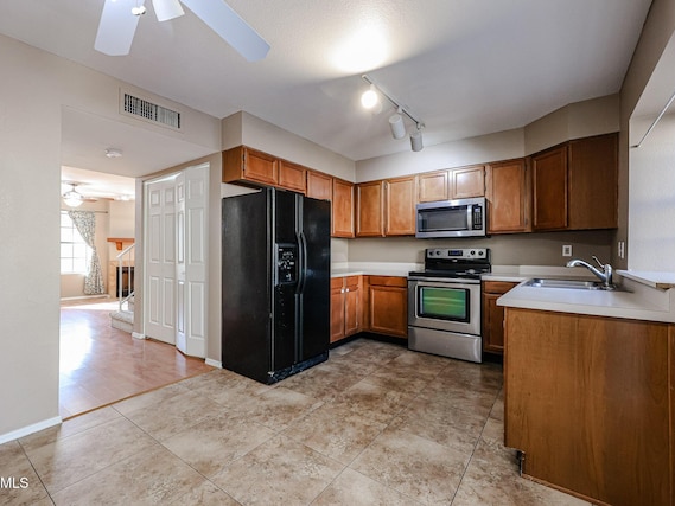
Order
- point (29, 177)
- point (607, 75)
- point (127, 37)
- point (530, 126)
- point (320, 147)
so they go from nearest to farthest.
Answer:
point (127, 37)
point (29, 177)
point (607, 75)
point (530, 126)
point (320, 147)

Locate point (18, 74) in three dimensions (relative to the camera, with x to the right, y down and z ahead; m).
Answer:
(-2.03, -1.14, 1.94)

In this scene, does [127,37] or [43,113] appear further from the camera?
[43,113]

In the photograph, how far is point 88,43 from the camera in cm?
199

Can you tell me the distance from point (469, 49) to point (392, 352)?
3.00 m

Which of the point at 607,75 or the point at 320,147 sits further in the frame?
the point at 320,147

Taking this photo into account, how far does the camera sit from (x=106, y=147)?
293 centimetres

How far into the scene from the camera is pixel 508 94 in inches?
110

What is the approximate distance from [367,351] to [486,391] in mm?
1409

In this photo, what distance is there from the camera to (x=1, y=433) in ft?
6.11

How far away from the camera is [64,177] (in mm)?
5243

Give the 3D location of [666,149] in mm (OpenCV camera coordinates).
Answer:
(2100, -662, 2158)

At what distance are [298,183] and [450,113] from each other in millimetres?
1729

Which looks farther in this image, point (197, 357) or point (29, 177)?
point (197, 357)

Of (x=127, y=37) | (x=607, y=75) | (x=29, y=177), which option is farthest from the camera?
(x=607, y=75)

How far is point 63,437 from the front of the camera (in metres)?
1.93

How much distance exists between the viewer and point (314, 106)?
2.95 metres

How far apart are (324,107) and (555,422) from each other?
2847 millimetres

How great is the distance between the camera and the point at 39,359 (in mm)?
2034

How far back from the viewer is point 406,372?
3143mm

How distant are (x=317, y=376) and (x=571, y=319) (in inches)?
83.1

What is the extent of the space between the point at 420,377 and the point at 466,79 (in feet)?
8.45

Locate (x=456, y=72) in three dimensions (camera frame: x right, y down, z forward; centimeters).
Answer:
(89, -136, 246)
